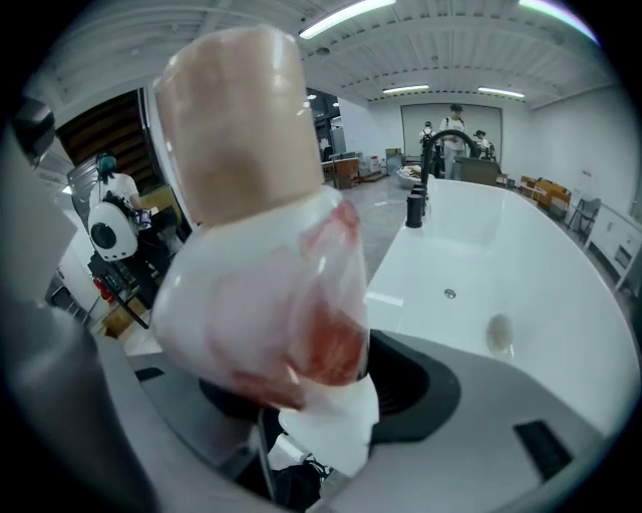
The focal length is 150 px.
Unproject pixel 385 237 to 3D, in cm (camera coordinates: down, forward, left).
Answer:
(-18.7, 146.3, -61.5)

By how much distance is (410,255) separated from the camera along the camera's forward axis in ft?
1.003

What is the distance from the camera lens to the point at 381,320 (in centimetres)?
20.5

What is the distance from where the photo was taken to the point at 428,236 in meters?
0.353

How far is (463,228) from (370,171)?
5.334 m

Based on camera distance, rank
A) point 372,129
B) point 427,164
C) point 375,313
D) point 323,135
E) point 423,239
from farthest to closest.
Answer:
point 323,135
point 372,129
point 427,164
point 423,239
point 375,313

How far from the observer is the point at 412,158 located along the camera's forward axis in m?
4.475

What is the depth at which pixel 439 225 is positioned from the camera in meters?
1.012

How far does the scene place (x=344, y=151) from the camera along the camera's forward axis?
568.1cm

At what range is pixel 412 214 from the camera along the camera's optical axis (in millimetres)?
371

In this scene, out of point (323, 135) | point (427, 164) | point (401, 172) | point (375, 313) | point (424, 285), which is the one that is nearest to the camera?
point (375, 313)

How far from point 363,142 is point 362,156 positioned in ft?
1.924

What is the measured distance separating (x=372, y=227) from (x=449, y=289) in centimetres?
112.5

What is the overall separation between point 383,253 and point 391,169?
519.4 centimetres

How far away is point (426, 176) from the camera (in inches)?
20.62

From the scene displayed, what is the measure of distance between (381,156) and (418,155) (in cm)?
140.2

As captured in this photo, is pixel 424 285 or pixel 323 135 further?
pixel 323 135

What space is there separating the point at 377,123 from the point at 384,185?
338.2 centimetres

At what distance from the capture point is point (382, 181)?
4.032 meters

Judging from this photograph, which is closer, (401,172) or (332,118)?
(401,172)

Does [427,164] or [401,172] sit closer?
[427,164]

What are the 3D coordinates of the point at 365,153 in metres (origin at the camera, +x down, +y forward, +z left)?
(-4.126, 5.281, -1.633)

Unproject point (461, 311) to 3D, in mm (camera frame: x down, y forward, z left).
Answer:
(271, 570, -676)
